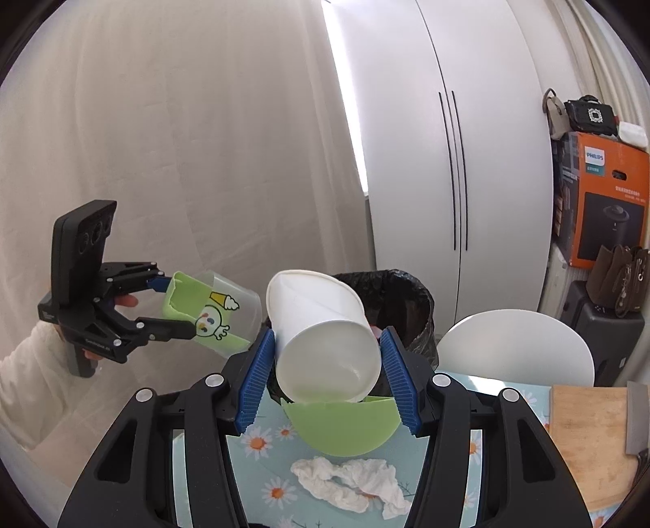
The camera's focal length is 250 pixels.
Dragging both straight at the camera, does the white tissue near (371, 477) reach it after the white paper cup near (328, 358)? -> Yes
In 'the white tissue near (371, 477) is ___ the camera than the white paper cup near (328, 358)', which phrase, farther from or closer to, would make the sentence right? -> Farther from
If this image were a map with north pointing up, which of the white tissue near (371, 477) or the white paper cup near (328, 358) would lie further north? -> The white paper cup
